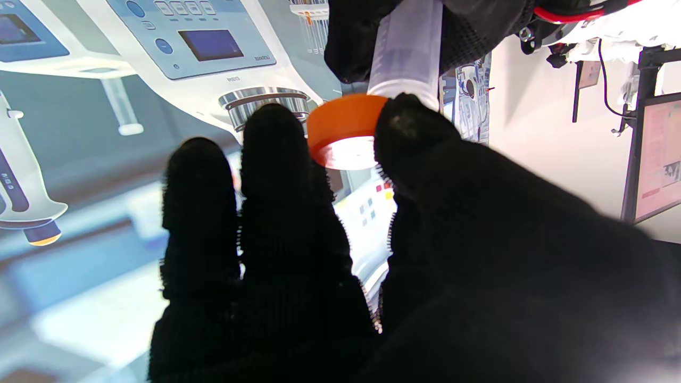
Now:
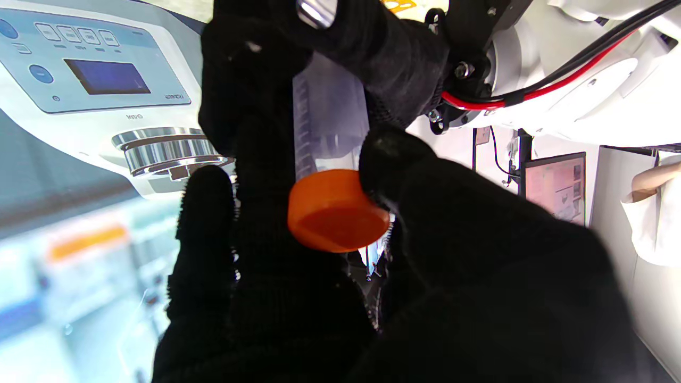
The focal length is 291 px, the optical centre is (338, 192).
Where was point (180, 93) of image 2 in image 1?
[267, 54]
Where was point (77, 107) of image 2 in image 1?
[192, 73]
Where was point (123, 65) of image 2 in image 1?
[221, 31]
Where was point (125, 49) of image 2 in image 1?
[221, 16]
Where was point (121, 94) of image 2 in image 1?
[222, 59]
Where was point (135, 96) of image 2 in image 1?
[232, 60]
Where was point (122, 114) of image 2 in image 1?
[224, 77]
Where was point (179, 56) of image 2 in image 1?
[263, 18]
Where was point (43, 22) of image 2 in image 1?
[160, 0]
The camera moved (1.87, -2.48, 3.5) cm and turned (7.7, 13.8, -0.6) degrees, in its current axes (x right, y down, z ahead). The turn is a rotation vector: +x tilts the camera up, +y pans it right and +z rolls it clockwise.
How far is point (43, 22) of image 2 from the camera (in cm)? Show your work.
Same point in image 1: (160, 0)
Lens distortion: too large to triangulate
Estimated depth ≈ 47.0 cm
